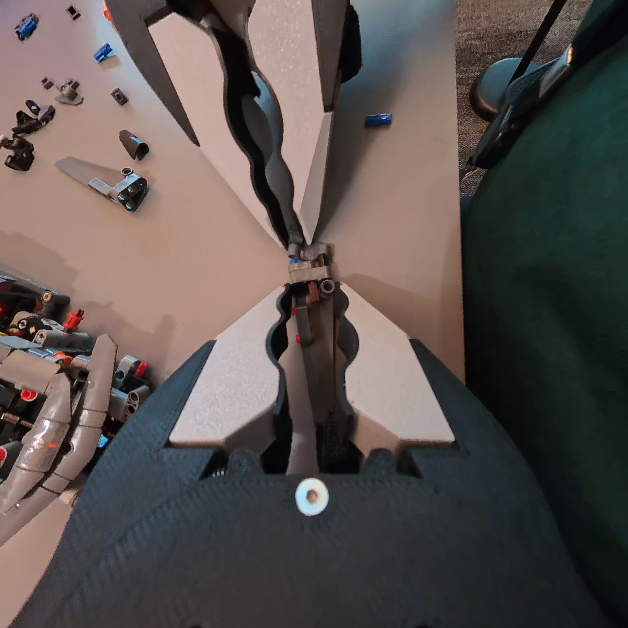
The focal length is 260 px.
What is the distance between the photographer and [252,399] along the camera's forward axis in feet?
0.24

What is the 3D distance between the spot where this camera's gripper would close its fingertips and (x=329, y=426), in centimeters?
7.7

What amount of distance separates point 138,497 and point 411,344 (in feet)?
0.27

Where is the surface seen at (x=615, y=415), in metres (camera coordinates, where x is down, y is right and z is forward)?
(0.032, 0.094, 0.082)

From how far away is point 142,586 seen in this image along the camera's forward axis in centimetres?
3.9

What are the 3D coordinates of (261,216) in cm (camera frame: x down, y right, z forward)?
(-5.2, -2.8, 14.1)

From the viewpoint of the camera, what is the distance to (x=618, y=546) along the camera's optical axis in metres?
0.08

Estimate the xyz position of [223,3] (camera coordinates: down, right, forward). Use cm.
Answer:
(-12.6, -3.6, 10.7)

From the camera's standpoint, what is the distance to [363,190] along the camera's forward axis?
162mm

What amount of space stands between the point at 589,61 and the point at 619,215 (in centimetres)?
6.7

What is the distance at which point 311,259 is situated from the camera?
15.4 centimetres

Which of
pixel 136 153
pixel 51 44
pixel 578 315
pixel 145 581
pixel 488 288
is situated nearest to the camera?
pixel 145 581

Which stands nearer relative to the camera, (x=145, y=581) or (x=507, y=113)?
(x=145, y=581)

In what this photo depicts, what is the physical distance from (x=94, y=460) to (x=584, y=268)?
9.87 inches

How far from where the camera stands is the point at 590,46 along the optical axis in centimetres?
9.6

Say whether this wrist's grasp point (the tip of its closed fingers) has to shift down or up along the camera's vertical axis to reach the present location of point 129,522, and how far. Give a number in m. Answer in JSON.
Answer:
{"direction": "down", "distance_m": 0.054}

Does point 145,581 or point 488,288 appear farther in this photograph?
point 488,288

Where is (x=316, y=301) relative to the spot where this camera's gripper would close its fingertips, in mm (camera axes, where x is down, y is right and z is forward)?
(8, 2, 3)

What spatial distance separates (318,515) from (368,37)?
0.26 m

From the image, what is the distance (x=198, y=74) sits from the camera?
0.11m

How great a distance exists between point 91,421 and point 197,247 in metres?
0.11

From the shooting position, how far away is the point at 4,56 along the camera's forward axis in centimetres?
23.7

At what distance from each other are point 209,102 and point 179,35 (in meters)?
0.02

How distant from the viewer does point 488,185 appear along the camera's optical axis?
14.4cm

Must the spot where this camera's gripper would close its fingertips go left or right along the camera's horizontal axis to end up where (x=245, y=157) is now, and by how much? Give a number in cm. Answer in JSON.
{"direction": "left", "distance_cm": 3.2}

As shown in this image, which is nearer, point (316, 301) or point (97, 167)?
point (316, 301)

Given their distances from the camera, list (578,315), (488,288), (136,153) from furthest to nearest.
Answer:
(136,153) > (488,288) > (578,315)
